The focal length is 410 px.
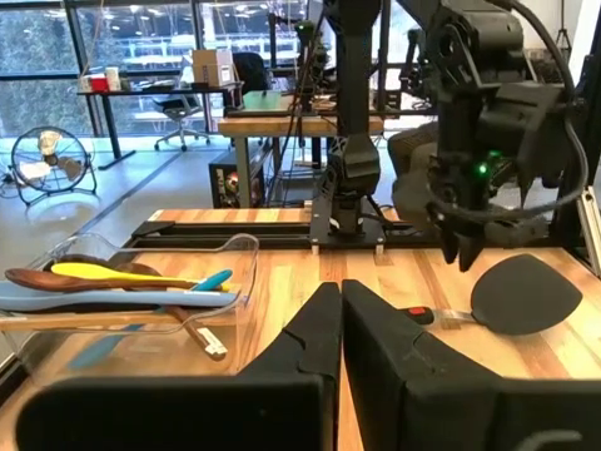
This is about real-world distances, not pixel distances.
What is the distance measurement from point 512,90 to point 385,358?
0.359m

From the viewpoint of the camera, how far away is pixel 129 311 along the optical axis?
438mm

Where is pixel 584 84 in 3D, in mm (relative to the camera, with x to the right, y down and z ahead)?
(407, -202, 571)

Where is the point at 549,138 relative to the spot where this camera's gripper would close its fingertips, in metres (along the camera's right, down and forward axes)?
(0.200, -0.094, 0.231)

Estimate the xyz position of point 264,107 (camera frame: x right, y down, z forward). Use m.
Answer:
(-0.185, -0.616, 2.121)

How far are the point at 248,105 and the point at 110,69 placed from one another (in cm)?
217.7

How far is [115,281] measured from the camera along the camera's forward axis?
0.453 meters

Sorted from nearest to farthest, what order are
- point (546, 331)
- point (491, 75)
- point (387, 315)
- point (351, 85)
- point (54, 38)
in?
point (387, 315) < point (491, 75) < point (546, 331) < point (351, 85) < point (54, 38)

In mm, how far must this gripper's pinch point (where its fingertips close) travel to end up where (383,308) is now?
25

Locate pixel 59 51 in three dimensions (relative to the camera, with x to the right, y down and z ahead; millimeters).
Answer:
(-2570, -1850, 4336)

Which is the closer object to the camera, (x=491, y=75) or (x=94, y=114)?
(x=491, y=75)

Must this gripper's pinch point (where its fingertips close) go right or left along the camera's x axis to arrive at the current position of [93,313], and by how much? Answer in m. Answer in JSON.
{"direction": "left", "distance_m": 0.224}

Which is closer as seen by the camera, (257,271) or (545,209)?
(545,209)

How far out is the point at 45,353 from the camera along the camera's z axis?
0.439 meters

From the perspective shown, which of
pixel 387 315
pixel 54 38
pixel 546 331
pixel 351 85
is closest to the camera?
pixel 387 315

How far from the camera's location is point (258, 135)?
1856mm

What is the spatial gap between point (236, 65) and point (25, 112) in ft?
8.891

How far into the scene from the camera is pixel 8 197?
349.9 cm

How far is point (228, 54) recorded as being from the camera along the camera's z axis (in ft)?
11.474

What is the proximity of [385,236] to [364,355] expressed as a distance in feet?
2.033

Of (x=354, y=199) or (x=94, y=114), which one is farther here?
(x=94, y=114)

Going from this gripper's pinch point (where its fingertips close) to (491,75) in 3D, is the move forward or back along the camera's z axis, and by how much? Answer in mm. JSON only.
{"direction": "forward", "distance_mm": 260}

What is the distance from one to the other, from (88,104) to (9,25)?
108.7 cm

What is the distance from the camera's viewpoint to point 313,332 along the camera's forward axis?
7.4cm

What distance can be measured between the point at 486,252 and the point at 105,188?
3573 mm

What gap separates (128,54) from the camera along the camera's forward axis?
4290mm

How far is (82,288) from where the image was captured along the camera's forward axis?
422 millimetres
